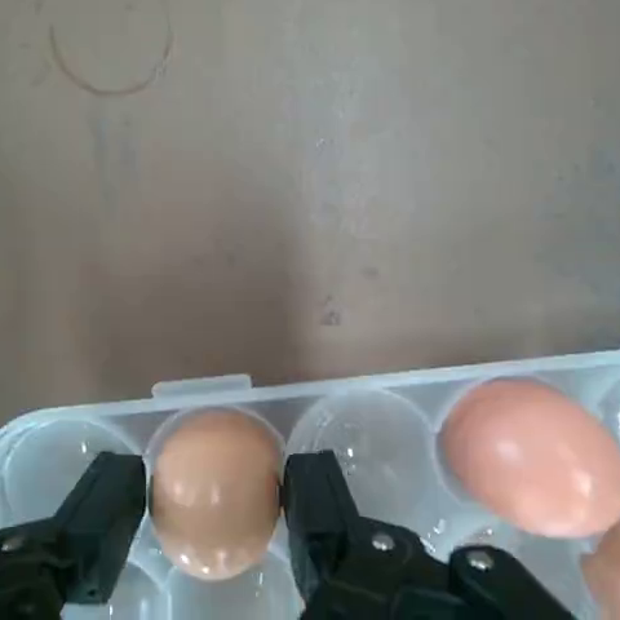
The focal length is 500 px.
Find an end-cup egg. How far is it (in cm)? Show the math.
Location: (213, 488)
Edges: (215, 408), (215, 580)
Size in the image = 580 - 408 = 172 px
True size ≈ 4.5 cm
Depth = focal length · true size / size in the image = 500 · 4.5 / 172 = 13.1 cm
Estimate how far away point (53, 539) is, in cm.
9.9
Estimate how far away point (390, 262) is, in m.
0.179
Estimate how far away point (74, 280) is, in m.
0.184
